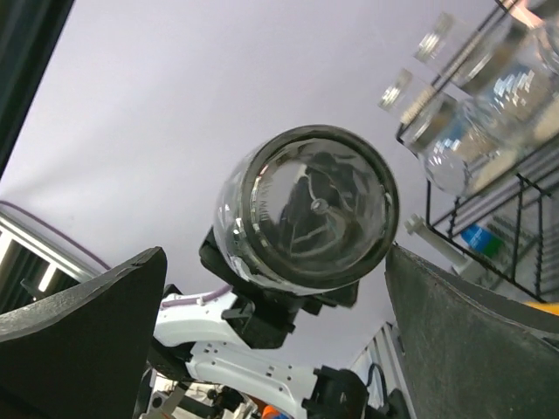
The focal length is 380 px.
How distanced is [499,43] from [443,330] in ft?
1.02

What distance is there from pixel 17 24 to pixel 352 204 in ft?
8.38

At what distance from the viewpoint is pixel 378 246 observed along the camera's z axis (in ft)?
0.46

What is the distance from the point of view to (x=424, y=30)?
69.7 cm

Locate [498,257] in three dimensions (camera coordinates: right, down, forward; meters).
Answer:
(0.330, 0.073, 0.567)

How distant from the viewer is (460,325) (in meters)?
0.09

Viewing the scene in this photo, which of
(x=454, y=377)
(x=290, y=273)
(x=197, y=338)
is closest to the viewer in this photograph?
(x=454, y=377)

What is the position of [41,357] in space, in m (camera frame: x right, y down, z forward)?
(-0.046, 0.028, 0.071)

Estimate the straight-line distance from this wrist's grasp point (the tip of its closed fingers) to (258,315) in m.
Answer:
0.26

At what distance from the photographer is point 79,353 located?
8.5 centimetres

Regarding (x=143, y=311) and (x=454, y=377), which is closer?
(x=454, y=377)

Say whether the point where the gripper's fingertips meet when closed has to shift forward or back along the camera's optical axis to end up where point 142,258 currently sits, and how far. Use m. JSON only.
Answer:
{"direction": "back", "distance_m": 0.021}

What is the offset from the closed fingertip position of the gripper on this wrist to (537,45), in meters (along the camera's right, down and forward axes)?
(0.213, -0.151, 0.157)

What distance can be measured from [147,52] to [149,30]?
4.2cm

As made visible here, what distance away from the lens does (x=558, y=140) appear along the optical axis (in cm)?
33.3

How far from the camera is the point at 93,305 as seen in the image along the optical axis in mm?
91

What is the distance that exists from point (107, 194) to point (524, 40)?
2.614 ft

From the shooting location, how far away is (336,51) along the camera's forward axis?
0.72m

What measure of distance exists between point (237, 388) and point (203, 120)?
1.681ft

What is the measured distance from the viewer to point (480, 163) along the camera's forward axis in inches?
15.61

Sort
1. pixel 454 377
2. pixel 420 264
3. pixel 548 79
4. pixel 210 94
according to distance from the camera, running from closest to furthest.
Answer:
1. pixel 454 377
2. pixel 420 264
3. pixel 548 79
4. pixel 210 94

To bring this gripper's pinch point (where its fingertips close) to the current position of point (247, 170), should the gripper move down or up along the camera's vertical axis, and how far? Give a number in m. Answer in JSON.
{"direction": "up", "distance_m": 0.032}

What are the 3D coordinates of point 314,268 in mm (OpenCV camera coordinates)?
(13, 22, 139)

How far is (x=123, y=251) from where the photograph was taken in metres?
0.86

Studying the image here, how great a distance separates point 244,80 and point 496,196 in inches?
20.70

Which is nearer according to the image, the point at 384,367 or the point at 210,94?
the point at 384,367

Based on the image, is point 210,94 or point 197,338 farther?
point 210,94
